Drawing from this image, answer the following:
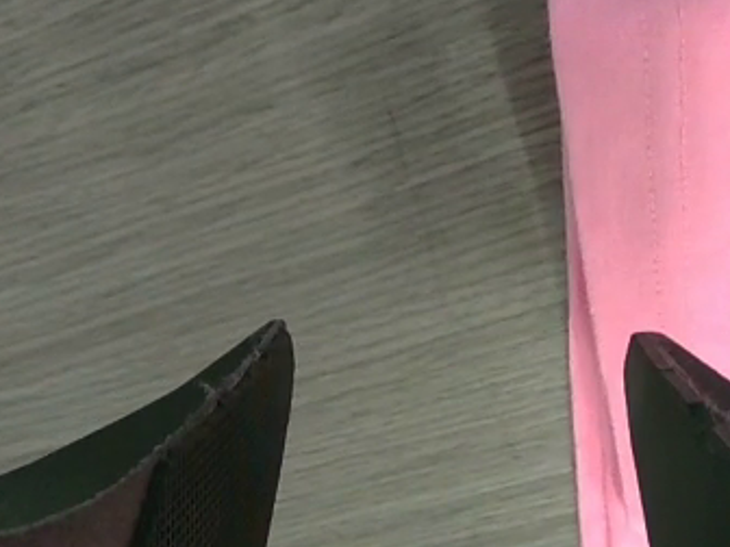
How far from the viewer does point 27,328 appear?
0.722ft

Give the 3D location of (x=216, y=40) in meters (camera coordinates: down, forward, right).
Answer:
(-0.049, 0.183, -0.031)

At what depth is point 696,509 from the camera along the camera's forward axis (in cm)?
10.1

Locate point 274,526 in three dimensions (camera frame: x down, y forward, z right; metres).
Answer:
(0.064, 0.224, -0.022)

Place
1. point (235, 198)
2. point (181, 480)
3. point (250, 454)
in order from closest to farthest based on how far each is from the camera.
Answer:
point (181, 480) → point (250, 454) → point (235, 198)

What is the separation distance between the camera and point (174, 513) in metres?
0.093

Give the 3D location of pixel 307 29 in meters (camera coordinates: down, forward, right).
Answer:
(-0.051, 0.177, -0.012)

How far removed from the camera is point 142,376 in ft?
0.713

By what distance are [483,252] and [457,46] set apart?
4.5cm

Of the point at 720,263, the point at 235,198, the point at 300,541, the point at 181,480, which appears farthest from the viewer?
the point at 300,541

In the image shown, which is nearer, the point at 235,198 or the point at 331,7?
the point at 331,7

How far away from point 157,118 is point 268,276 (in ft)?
0.139

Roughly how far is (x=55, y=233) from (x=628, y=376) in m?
0.136

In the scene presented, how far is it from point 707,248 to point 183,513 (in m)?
0.122

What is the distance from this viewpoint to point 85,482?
0.285 feet

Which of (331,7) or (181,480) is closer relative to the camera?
(181,480)

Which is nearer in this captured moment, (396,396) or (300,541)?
(396,396)

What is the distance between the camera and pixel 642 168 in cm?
16.7

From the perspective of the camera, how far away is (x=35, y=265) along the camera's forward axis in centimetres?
21.3

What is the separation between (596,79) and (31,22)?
12.1 centimetres

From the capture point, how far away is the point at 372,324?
198mm

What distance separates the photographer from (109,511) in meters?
0.078

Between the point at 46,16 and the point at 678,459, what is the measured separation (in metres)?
0.157
